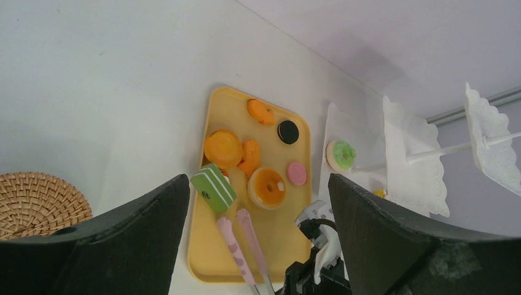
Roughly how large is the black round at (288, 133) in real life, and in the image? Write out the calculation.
Physical size: about 4.5 cm
Edges: (283, 122), (293, 143)
Size in pixels = sqrt((293 - 283)^2 + (143 - 122)^2) = 23 px
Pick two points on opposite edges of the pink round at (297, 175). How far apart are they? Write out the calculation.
Physical size: about 4.5 cm
Edges: (293, 162), (300, 185)
Size in pixels = sqrt((300 - 293)^2 + (185 - 162)^2) = 24 px
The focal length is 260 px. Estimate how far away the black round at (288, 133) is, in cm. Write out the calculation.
Distance = focal length * physical size / size in pixels = 260 * 4.5 / 23 = 50.9 cm
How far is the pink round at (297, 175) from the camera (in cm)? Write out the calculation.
Distance = focal length * physical size / size in pixels = 260 * 4.5 / 24 = 48.8 cm
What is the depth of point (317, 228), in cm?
27.5
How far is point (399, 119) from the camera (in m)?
0.499
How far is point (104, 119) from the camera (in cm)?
34.6
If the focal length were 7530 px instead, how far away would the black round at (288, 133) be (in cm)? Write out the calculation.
Distance = focal length * physical size / size in pixels = 7530 * 4.5 / 23 = 1473.3 cm
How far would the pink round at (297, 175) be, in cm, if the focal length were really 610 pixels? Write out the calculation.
Distance = focal length * physical size / size in pixels = 610 * 4.5 / 24 = 114.4 cm
